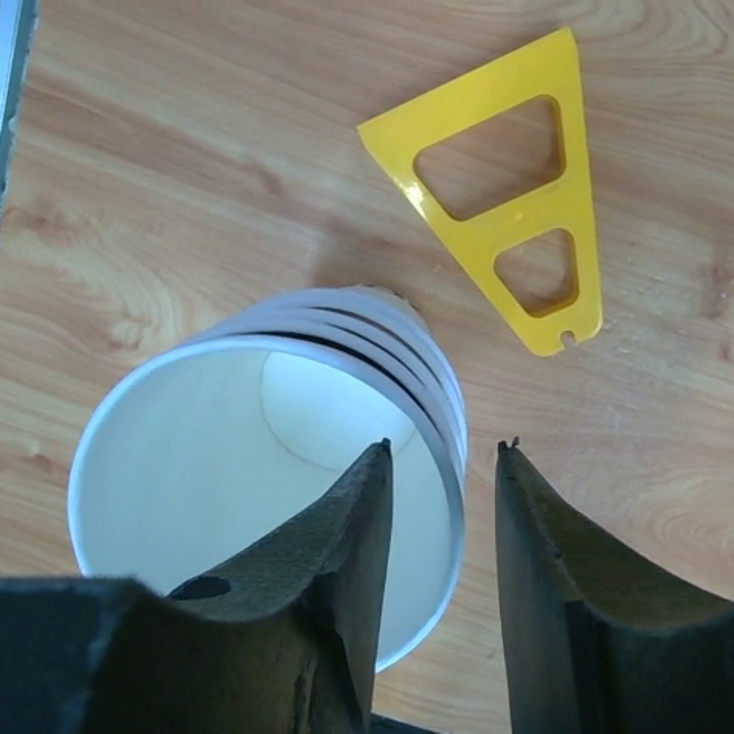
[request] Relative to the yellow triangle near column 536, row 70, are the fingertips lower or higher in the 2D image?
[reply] lower
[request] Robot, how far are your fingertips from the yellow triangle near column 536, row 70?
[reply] 19.3 centimeters
